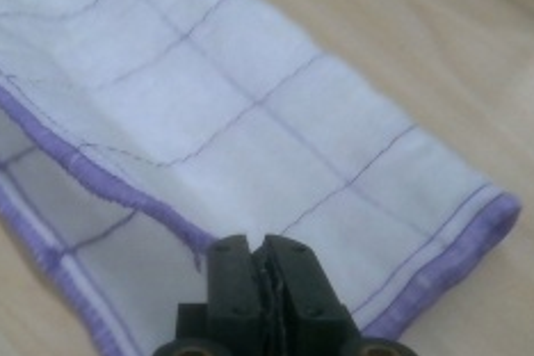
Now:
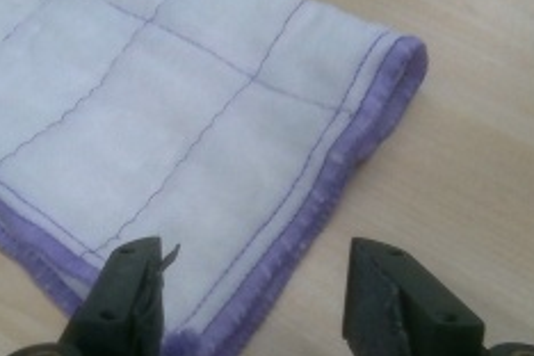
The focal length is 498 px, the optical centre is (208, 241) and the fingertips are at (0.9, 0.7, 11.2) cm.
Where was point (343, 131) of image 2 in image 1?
[434, 258]
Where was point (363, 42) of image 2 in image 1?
[468, 185]
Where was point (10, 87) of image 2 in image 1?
[115, 121]
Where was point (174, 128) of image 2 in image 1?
[261, 216]
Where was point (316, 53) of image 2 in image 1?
[418, 180]
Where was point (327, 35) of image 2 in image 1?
[433, 167]
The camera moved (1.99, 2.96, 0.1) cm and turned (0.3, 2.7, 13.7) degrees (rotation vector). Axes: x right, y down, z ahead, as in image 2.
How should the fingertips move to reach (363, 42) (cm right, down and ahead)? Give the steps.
Match in image 1: (468, 185)
Lens distortion: small
Corrected for the turn = (468, 185) rotated by (-0.3, -2.7, -13.7) degrees = (419, 133)
Parallax in y = 133 - 42 = 91 px
Pixels from centre = 133 - 241 = -108 px
Depth = (focal length × move down - pixels from centre × move ahead) / parallax = (498 × 2.96 - (-108) × 0.1) / 91 = (1474.08 - (-10.8)) / 91 = 1484.88 / 91 = 16.3 cm
Right of the camera = (x - centre x) × depth / focal length = (363 - 208) × 16.3 / 498 = 5.1 cm
Down from the camera = (y - centre y) × depth / focal length = (42 - 241) × 16.3 / 498 = -6.5 cm
Offset = (right, down, depth) - fingertips = (5.1, -6.5, 16.3) - (0.9, 0.7, 11.2) = (4.2, -7.2, 5.1) cm
Between the fingers? no
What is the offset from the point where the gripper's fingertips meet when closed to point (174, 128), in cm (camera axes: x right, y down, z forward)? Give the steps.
Match in image 1: (261, 216)
Lens distortion: small
Corrected for the turn = (261, 216) rotated by (-0.3, -2.7, -13.7) degrees = (230, 210)
Parallax in y = 210 - 128 = 82 px
Pixels from centre = 210 - 241 = -31 px
Depth = (focal length × move down - pixels from centre × move ahead) / parallax = (498 × 2.96 - (-31) × 0.1) / 82 = (1474.08 - (-3.1)) / 82 = 1477.18 / 82 = 18.0 cm
Right of the camera = (x - centre x) × depth / focal length = (174 - 208) × 18.0 / 498 = -1.2 cm
Down from the camera = (y - centre y) × depth / focal length = (128 - 241) × 18.0 / 498 = -4.1 cm
Offset = (right, down, depth) - fingertips = (-1.2, -4.1, 18.0) - (0.9, 0.7, 11.2) = (-2.1, -4.8, 6.8) cm
Between the fingers? no
